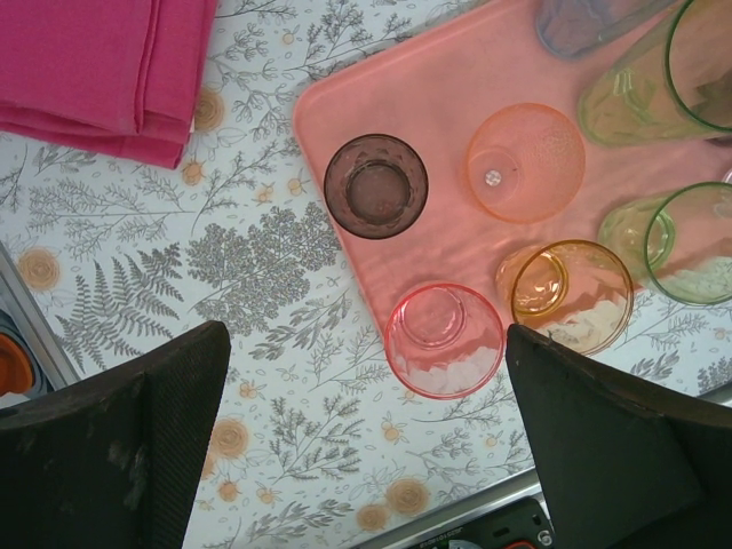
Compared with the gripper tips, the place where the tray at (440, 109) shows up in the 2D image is higher.
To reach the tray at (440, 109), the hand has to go right.
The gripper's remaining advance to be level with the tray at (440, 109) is 0.273 metres.
